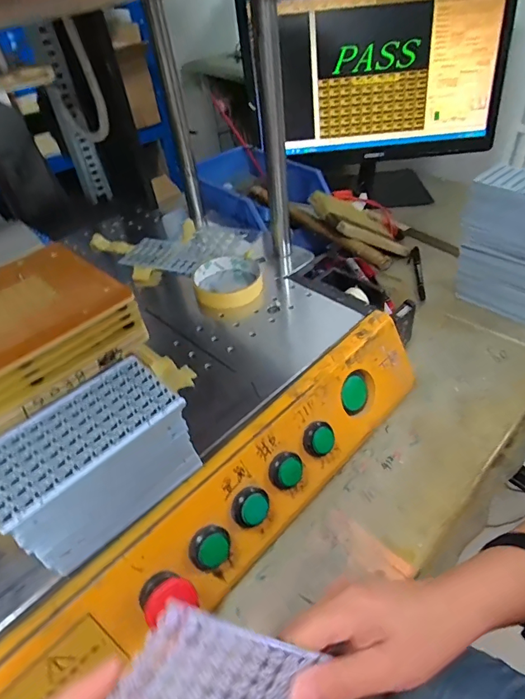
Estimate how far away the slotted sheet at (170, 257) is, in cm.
57.3
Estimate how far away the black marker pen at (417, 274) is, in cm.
65.5
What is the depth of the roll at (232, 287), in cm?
51.0
